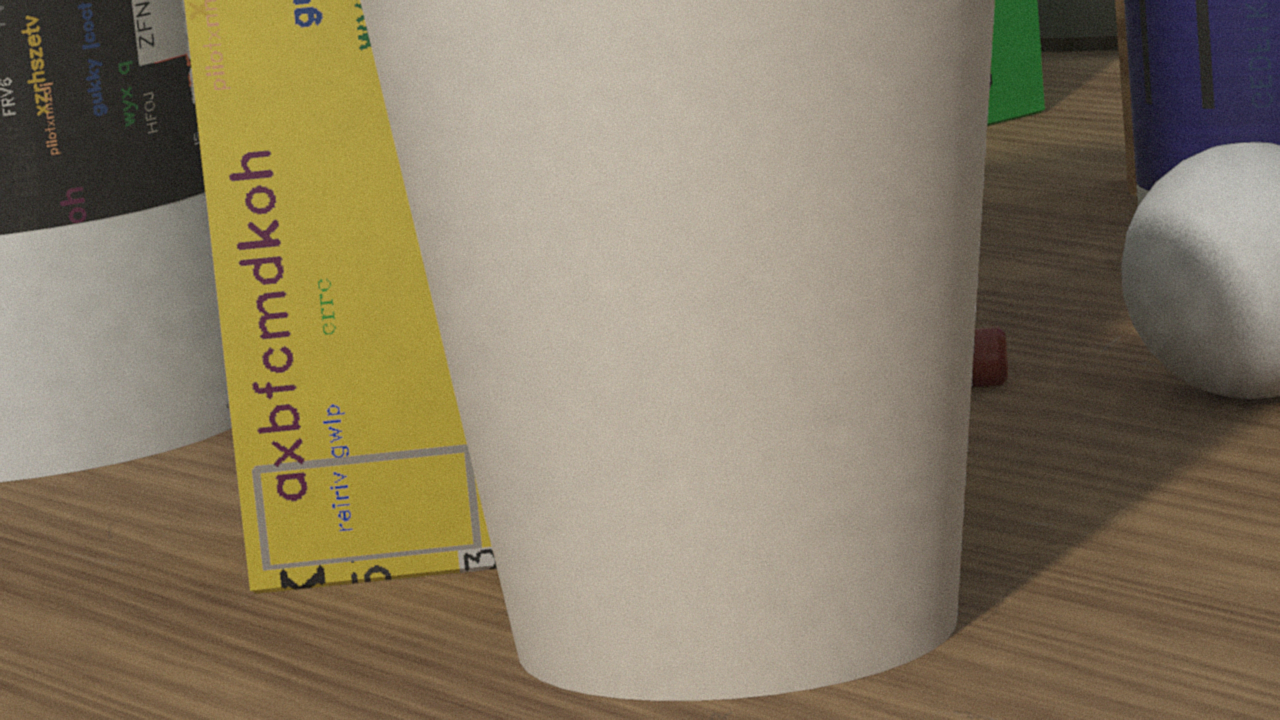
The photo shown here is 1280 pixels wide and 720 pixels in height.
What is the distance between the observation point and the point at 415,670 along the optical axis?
1.891 feet

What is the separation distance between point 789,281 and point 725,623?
4.5cm

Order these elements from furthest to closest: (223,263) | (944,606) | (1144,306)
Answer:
(1144,306)
(223,263)
(944,606)

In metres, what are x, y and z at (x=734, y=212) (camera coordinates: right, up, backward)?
(0.011, 0.018, -0.529)

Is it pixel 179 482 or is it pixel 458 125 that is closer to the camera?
pixel 458 125

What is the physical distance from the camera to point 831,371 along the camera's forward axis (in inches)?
21.24

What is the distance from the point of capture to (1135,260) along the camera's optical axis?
0.68 metres

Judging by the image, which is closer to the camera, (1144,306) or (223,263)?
(223,263)

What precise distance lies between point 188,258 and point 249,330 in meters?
0.11

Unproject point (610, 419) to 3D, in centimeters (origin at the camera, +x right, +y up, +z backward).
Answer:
(-0.4, -0.7, -54.1)

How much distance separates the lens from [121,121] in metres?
0.71

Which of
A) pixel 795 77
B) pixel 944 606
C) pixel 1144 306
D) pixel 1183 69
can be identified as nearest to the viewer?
pixel 795 77

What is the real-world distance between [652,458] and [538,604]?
0.03 metres

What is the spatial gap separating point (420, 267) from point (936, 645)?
0.10 meters

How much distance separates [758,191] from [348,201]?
99 millimetres

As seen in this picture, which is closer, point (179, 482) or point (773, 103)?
point (773, 103)

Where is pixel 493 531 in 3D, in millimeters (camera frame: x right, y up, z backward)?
(-19, -22, -566)

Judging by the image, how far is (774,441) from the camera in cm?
54.0

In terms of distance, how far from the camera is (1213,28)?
30.12 inches

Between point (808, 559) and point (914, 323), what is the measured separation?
0.106 feet

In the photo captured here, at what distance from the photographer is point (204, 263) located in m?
0.72

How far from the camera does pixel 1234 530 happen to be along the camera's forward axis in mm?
609

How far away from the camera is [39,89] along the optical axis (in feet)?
2.29
